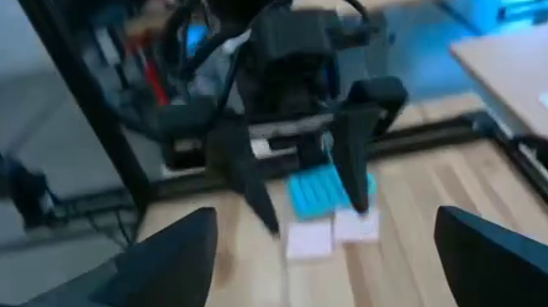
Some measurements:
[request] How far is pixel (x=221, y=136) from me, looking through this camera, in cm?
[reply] 28.1 centimetres
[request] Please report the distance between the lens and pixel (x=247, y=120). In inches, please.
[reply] 11.2 inches
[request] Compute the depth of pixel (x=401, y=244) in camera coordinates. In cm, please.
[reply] 64.3 centimetres
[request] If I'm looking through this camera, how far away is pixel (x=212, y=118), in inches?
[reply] 11.0 inches
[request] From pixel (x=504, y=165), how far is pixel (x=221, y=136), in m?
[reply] 0.650 metres
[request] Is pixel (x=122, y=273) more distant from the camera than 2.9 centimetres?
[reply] yep
